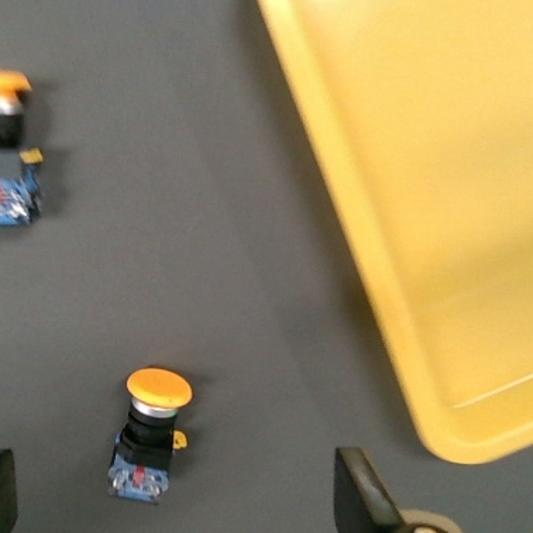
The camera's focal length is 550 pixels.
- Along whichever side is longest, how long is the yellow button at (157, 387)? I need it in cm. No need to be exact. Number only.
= 4
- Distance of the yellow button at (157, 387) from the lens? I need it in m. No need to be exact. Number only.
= 0.33
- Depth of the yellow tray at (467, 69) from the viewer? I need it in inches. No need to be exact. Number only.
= 12
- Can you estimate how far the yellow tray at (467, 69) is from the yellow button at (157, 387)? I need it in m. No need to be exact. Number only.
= 0.26
